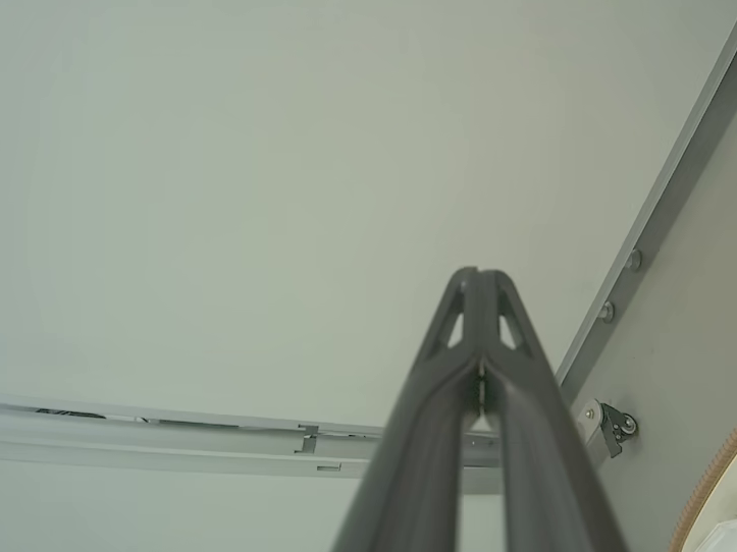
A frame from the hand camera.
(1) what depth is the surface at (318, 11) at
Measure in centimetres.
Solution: That's 53.6cm.
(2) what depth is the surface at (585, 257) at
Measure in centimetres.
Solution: That's 70.6cm.
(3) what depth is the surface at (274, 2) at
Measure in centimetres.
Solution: That's 53.3cm.
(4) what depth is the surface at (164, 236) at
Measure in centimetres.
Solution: That's 69.7cm.
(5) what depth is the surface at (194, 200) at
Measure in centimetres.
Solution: That's 66.6cm.
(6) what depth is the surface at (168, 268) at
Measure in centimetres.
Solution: That's 72.6cm.
